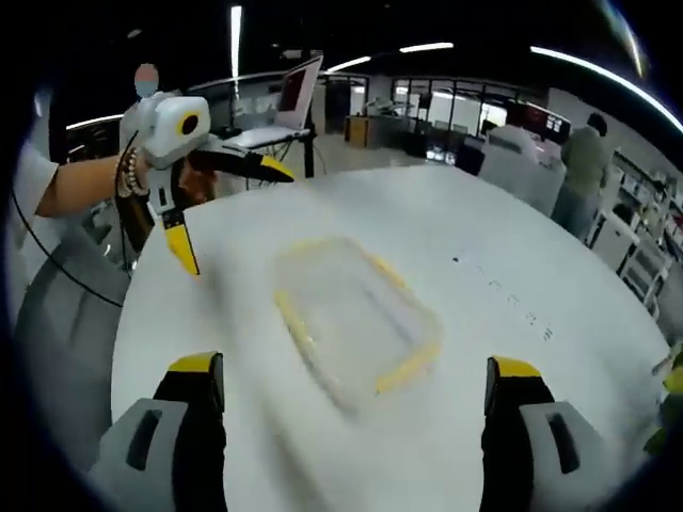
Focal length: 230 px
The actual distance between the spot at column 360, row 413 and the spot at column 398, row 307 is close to 14.7 cm.
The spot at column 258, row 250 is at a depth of 37.6 cm.
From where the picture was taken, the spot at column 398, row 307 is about 28.8 cm away.
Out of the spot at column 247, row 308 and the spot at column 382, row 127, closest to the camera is the spot at column 247, row 308.
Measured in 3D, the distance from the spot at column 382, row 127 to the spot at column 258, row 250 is 507.5 cm.
